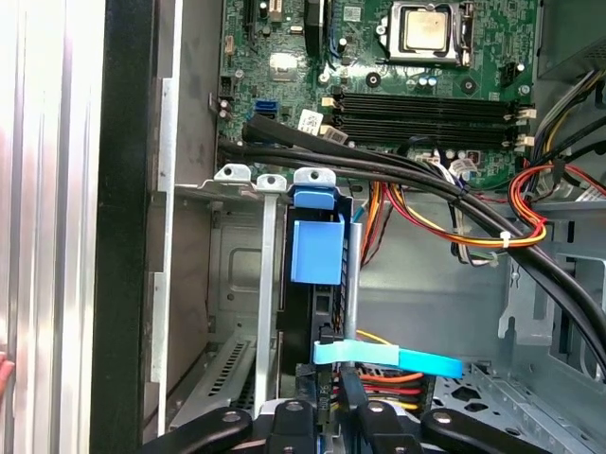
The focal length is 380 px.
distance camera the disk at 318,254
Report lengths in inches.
6.1 in

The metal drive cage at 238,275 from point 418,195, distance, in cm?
16.5 cm

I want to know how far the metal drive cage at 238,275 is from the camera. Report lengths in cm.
31.3 cm

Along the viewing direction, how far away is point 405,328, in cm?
31.6 cm

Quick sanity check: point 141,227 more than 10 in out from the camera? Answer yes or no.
no

